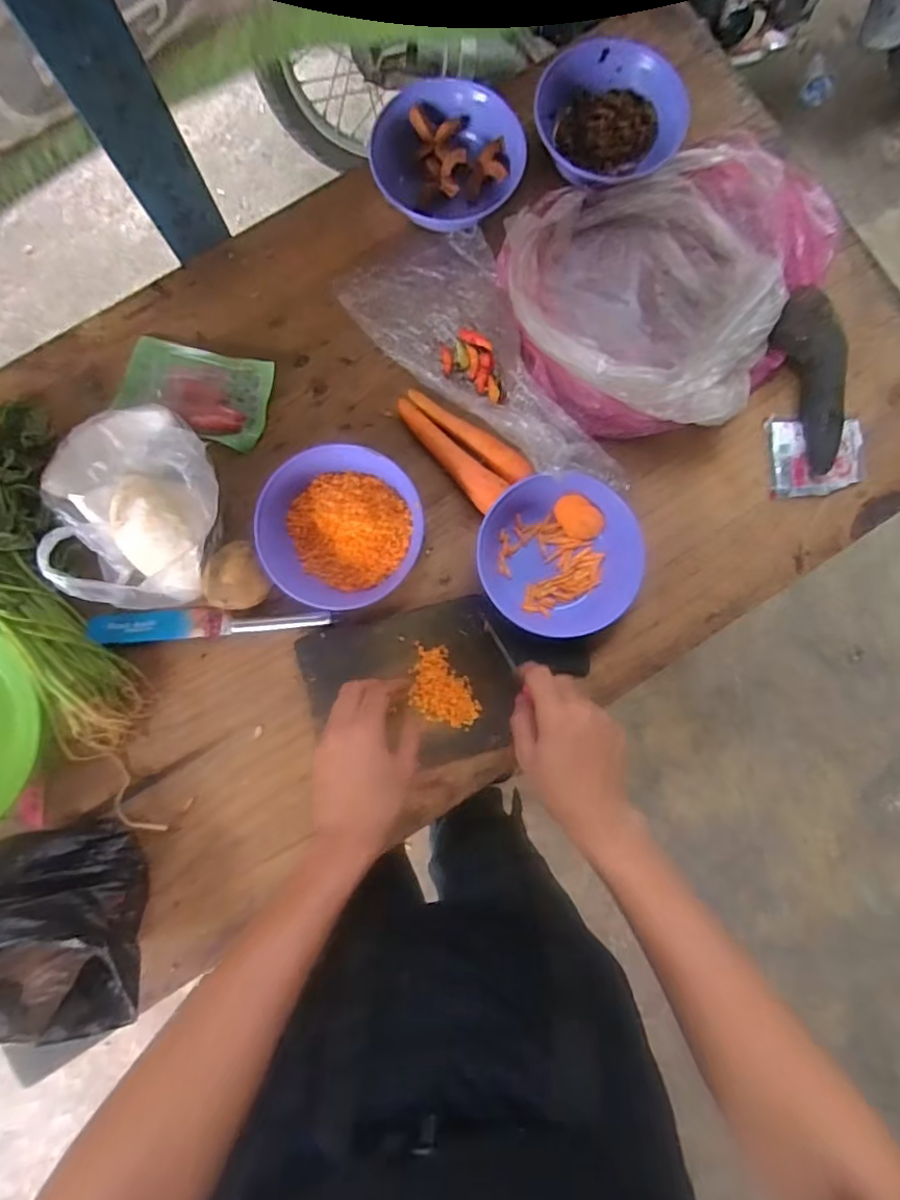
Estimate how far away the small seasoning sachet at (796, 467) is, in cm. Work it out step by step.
Edges: (769, 455), (862, 455)
Real span ≈ 9.3 cm
Span in pixels = 862 - 769 = 93 px
Focal length ≈ 600 px
Depth = focal length × real span / span in pixels = 600 × 9.3 / 93 = 60.0 cm
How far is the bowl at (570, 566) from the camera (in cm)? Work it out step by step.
Edges: (475, 557), (647, 558)
Real span ≈ 15.6 cm
Span in pixels = √((647 - 475)² + (558 - 557)²) = 172 px
Depth = focal length × real span / span in pixels = 600 × 15.6 / 172 = 54.4 cm
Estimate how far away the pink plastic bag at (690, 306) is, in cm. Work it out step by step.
Edges: (499, 256), (833, 256)
Real span ≈ 31.8 cm
Span in pixels = 833 - 499 = 334 px
Depth = focal length × real span / span in pixels = 600 × 31.8 / 334 = 57.1 cm
